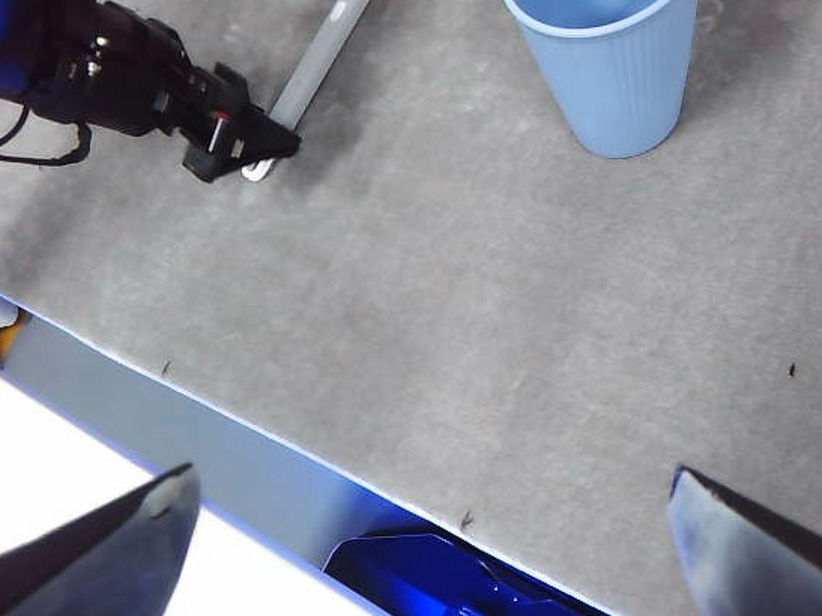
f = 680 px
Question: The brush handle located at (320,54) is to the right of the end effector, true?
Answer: no

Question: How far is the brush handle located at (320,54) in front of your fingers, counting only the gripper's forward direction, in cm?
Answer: 37.1 centimeters

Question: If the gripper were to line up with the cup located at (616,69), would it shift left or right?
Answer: right

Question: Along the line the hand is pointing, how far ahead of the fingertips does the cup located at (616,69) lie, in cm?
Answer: 19.0 centimeters

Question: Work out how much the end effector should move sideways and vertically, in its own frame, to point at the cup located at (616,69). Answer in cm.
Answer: right by 7.4 centimeters; up by 7.9 centimeters

